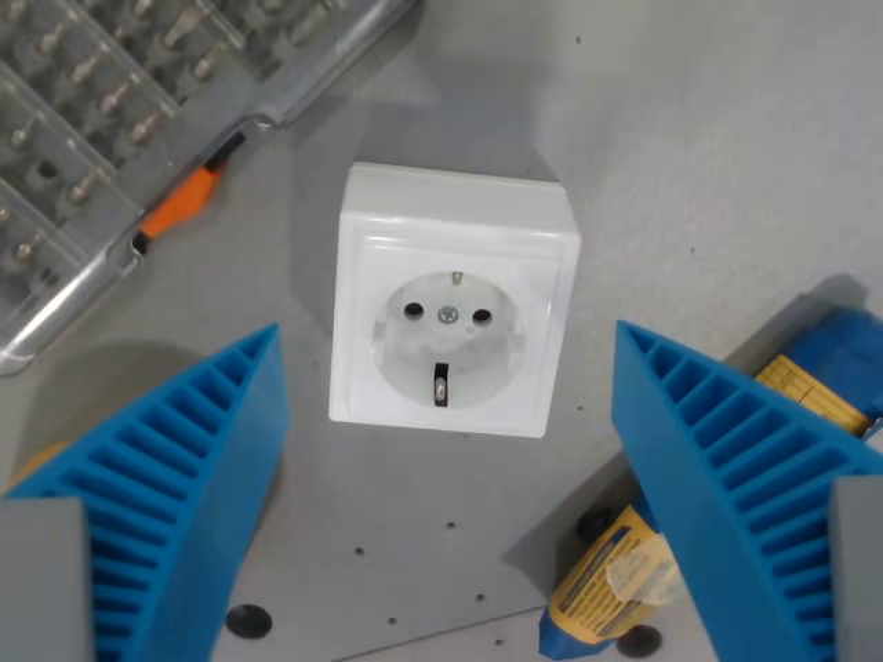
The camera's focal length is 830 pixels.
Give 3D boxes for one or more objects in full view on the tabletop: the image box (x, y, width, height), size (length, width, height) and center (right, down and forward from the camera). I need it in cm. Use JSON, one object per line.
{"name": "white power socket", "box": [330, 164, 251, 273], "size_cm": [6.1, 6.0, 5.0], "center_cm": [0.2, -1.1, 23.7]}

